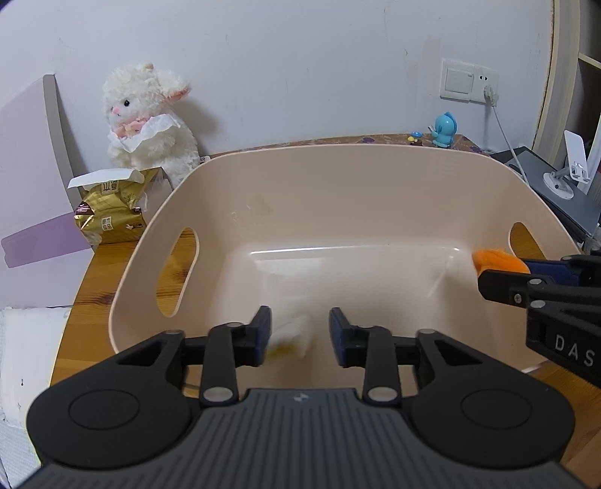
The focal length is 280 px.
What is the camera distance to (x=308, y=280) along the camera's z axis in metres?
0.281

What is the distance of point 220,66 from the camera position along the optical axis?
40.9cm

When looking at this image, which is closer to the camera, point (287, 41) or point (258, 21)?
point (258, 21)

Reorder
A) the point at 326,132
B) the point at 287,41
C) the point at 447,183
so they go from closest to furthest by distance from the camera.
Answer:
1. the point at 447,183
2. the point at 287,41
3. the point at 326,132

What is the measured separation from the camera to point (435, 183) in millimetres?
249

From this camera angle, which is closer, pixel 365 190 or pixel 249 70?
pixel 365 190

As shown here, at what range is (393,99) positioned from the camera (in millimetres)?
495

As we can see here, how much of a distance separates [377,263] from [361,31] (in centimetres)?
42.2

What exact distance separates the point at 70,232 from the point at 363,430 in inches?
25.43

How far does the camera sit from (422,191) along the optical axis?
0.257 m

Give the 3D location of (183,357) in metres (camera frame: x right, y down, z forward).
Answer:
(-0.041, 0.039, 0.086)

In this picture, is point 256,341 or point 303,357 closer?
point 256,341

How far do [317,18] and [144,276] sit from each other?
48.3 cm

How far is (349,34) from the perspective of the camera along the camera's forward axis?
0.396 meters

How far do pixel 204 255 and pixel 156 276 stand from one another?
0.242 feet

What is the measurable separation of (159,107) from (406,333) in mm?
448

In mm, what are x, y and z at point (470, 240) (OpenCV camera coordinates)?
(189, -4, 271)

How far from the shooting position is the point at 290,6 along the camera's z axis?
0.350 metres

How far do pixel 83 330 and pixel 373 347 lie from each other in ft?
1.085

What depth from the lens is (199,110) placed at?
0.460 m

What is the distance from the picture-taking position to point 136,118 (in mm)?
344

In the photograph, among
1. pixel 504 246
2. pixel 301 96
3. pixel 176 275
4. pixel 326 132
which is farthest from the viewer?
pixel 326 132

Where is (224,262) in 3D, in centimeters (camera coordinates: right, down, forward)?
(-8.0, 1.8, 28.5)
